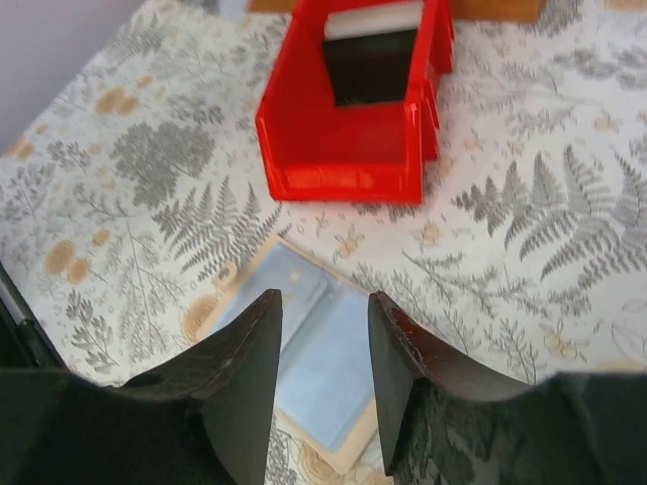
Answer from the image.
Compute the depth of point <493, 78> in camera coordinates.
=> approx. 35.6 centimeters
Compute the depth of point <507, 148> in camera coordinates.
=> approx. 32.4 centimeters
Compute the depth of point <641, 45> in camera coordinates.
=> approx. 31.9 centimeters
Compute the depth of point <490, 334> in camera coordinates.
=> approx. 27.1 centimeters
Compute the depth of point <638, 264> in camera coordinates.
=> approx. 25.8 centimeters
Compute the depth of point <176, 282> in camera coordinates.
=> approx. 38.6 centimeters
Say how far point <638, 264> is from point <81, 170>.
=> approx. 55.1 centimeters
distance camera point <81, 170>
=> approx. 51.8 centimeters
